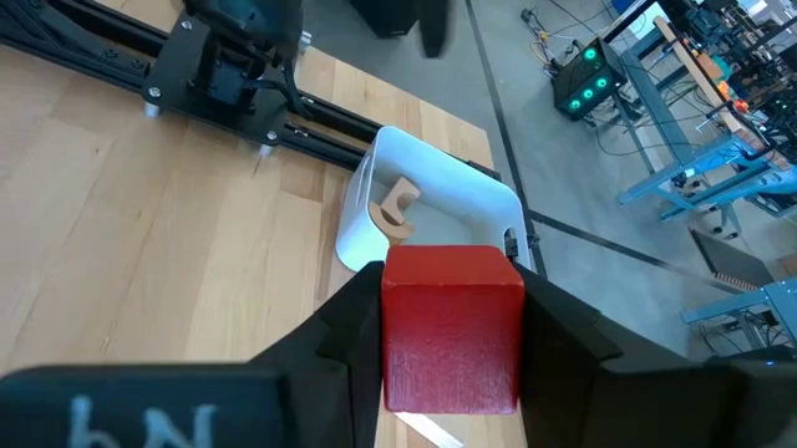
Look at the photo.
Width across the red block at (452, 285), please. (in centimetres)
2.9
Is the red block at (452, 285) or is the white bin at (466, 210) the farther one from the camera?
white bin
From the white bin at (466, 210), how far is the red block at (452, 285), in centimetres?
43.2
